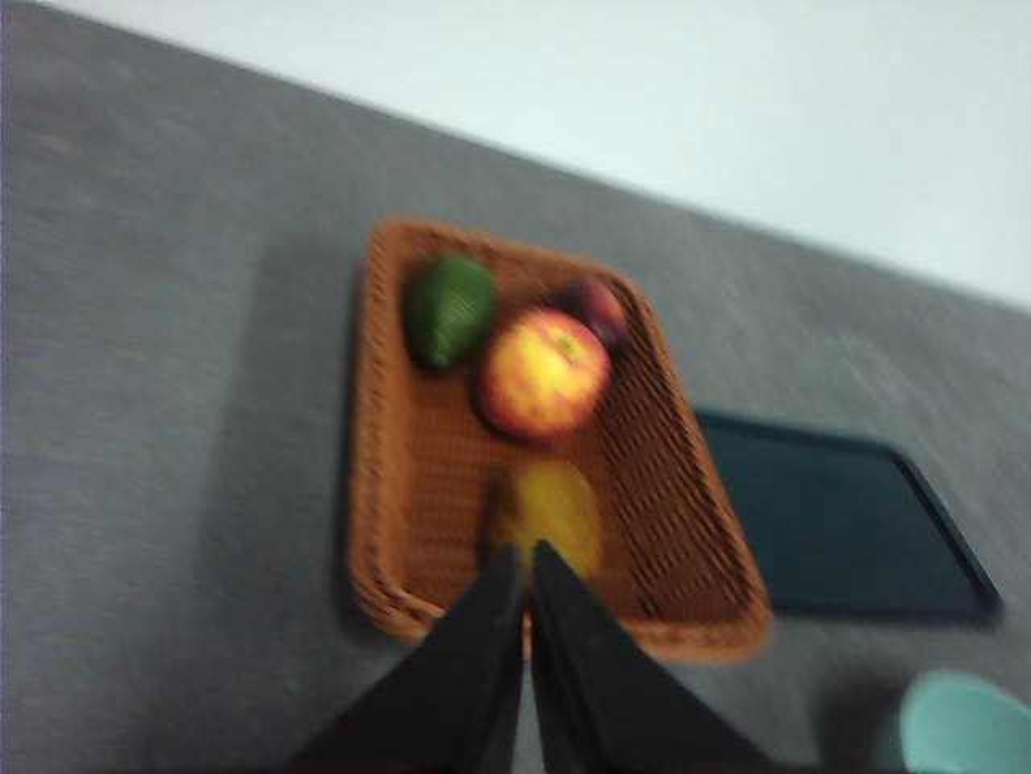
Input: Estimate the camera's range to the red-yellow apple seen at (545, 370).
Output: About 15.4in from the camera.
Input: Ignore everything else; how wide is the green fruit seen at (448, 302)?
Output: I'd estimate 2.1in.
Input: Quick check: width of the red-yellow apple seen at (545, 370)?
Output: About 2.7in across.
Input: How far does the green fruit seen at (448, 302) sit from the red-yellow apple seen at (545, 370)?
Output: ~3.0in
